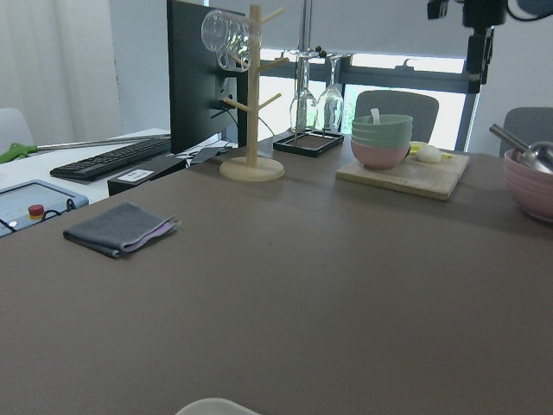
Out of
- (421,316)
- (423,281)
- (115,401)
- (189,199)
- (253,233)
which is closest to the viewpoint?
(115,401)

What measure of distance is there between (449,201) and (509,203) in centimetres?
11.9

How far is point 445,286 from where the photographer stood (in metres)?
0.52

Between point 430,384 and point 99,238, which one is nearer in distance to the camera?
point 430,384

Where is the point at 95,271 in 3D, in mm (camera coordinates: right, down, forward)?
(-234, 80, 519)

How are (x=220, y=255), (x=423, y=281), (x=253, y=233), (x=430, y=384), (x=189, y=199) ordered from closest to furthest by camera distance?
(x=430, y=384)
(x=423, y=281)
(x=220, y=255)
(x=253, y=233)
(x=189, y=199)

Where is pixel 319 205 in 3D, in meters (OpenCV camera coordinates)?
(0.079, -0.009, 0.750)

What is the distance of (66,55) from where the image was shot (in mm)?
2270

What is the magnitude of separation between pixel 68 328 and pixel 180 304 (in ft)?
0.38

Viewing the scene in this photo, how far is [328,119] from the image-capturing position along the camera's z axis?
122.1 centimetres

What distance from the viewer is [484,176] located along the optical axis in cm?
94.3

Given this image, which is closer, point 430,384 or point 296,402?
point 296,402

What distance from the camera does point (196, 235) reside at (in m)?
0.62

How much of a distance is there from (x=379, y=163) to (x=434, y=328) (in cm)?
50.7

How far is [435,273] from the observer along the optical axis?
0.55m

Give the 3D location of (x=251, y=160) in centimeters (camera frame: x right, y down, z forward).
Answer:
(-5.6, -11.1, 90.4)

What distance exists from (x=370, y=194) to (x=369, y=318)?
39.8 cm

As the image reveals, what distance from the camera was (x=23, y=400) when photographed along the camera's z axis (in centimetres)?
33.7

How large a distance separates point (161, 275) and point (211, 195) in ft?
0.92

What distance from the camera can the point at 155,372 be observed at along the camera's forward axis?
37.1 centimetres

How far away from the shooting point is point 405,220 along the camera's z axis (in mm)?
703

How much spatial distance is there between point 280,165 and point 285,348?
57.4 cm

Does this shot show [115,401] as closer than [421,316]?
Yes
